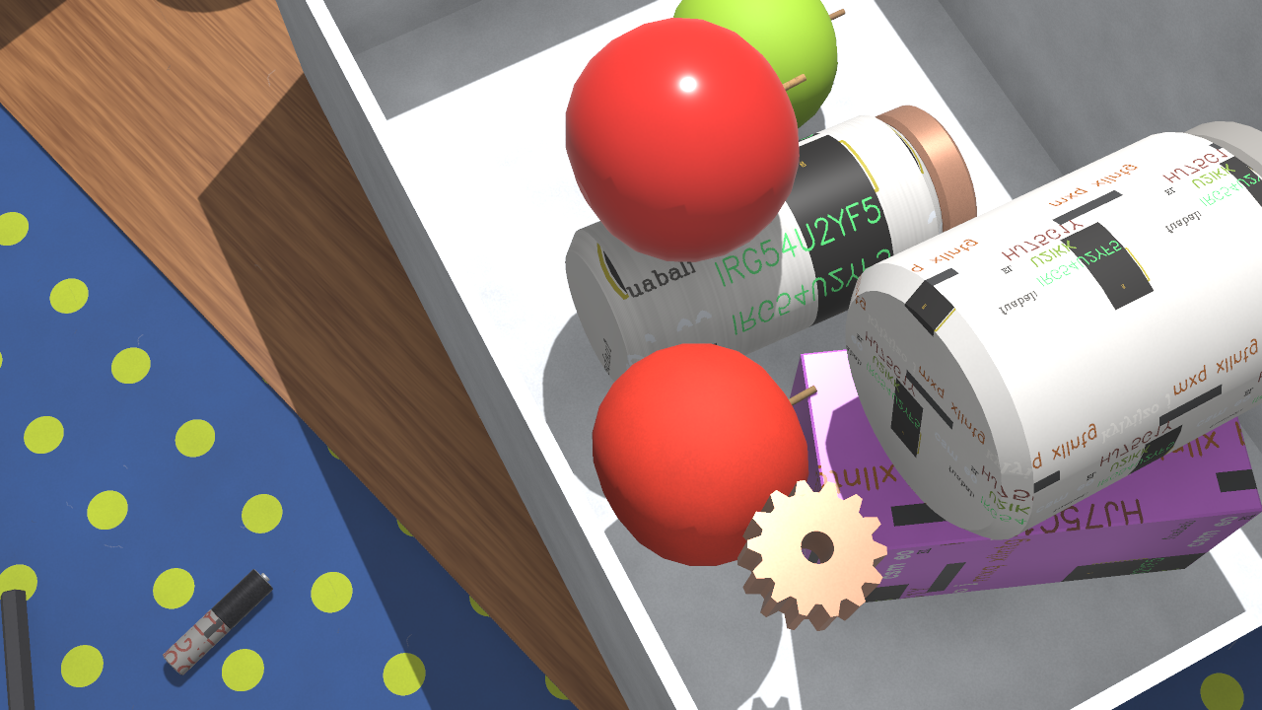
Which of the battery at (x=218, y=621) and the gear at (x=818, y=533) is the camera farther from?
Answer:
the battery
Which of the spot at (x=1229, y=597) and the spot at (x=728, y=64) is the camera farther from?
Answer:
the spot at (x=1229, y=597)
Which of the spot at (x=737, y=246) and the spot at (x=1138, y=432) is the camera farther from?
Answer:
the spot at (x=737, y=246)
Which of the spot at (x=765, y=102) and the spot at (x=370, y=195) is the camera farther from?
Answer:
the spot at (x=370, y=195)
What's the 3D distance the jar at (x=794, y=261) to the gear at (x=818, y=533)?
Answer:
11.9 cm
Quick one: depth of the spot at (x=915, y=550)?
Answer:
48.4 cm
Estimate depth: the jar at (x=794, y=261).
Answer:
53.1 cm
